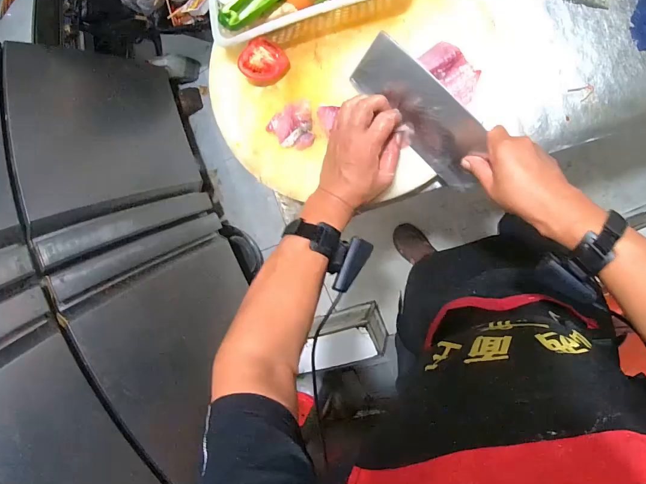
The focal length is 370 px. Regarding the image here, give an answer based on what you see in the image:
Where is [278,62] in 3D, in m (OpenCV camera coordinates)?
(-0.071, -0.241, 0.460)

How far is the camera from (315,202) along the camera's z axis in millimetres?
453

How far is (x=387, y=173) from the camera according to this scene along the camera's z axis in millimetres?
438

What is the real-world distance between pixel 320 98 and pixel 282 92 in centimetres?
5.9

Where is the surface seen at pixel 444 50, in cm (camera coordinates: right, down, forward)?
(14.2, -24.2, 39.9)

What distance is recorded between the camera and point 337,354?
1.28m

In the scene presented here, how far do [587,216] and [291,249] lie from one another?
0.31m

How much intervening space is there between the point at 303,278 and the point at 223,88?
327 mm

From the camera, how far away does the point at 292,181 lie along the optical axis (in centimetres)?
51.3

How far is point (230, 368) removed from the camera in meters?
0.32

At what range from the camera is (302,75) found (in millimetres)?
477

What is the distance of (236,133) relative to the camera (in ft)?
1.72

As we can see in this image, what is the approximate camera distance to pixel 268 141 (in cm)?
51.4

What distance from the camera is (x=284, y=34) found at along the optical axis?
470 millimetres

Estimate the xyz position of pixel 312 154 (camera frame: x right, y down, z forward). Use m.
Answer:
(-0.016, -0.117, 0.493)

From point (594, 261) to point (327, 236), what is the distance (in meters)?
0.28
